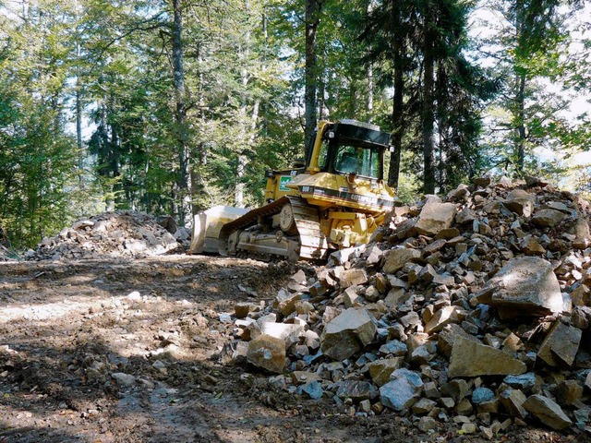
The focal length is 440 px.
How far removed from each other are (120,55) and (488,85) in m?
21.4

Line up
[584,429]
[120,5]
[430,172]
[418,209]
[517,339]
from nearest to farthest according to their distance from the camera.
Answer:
[584,429]
[517,339]
[418,209]
[430,172]
[120,5]

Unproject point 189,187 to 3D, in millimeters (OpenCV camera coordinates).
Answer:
(-4333, -1381, 17969)

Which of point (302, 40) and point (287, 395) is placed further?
point (302, 40)

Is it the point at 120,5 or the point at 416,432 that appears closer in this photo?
the point at 416,432

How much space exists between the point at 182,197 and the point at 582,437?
48.3 feet

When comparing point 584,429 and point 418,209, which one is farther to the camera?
point 418,209

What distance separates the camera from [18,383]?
3.50 meters

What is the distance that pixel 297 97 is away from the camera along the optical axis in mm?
19297

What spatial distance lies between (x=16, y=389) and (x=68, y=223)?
16.4 meters

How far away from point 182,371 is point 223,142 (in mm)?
14067

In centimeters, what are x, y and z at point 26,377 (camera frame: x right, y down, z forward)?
(-217, 126, 354)

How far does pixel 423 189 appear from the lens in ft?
41.4

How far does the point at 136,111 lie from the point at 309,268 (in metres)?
20.5

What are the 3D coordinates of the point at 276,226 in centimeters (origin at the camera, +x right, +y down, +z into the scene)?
(-44, 12, 1016)

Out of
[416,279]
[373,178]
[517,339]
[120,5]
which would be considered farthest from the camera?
[120,5]

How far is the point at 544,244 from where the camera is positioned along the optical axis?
15.5ft

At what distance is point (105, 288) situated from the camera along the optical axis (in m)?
7.01

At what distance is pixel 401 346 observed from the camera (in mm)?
3760

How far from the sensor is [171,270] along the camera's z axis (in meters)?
8.27

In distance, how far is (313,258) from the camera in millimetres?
8570

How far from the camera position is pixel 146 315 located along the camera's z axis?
5.48 metres

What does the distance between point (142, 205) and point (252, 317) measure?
29.3 meters
